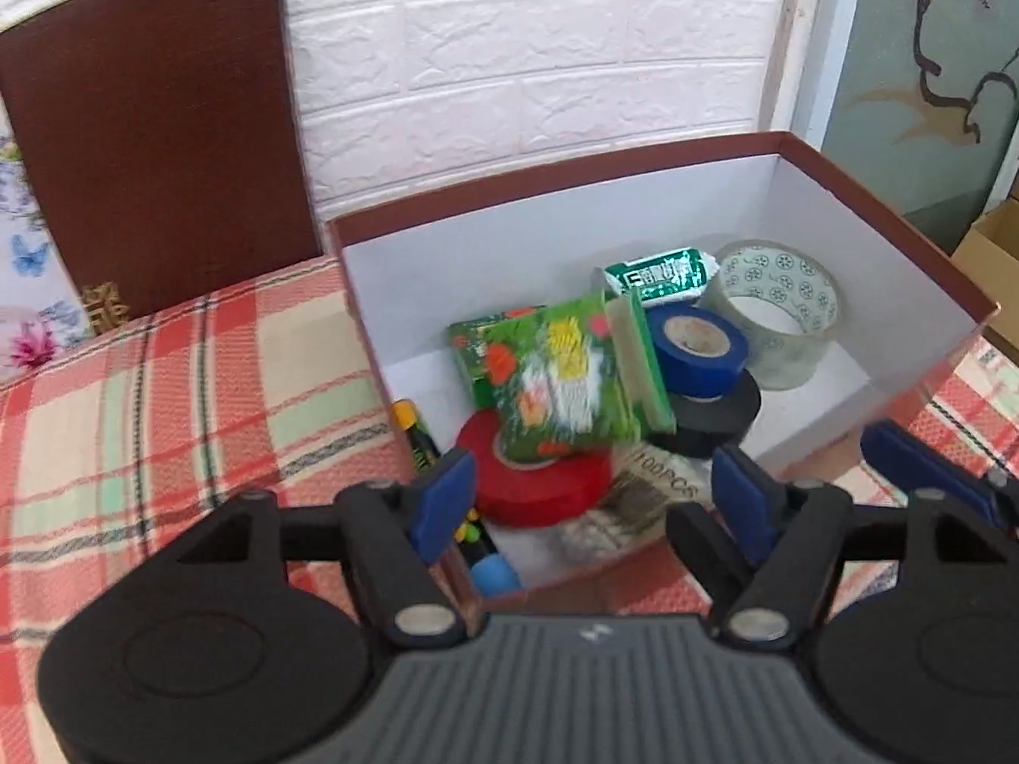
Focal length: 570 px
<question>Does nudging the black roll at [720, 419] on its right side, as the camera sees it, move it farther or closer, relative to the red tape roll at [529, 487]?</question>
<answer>Closer.</answer>
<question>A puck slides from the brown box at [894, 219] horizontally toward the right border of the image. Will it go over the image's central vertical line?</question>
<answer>No.</answer>
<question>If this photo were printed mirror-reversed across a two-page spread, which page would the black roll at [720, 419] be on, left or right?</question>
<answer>Left.</answer>
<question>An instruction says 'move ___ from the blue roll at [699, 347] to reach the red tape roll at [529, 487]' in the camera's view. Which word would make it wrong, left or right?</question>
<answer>Right.</answer>
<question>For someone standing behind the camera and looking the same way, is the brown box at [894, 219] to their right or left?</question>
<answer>Right.</answer>
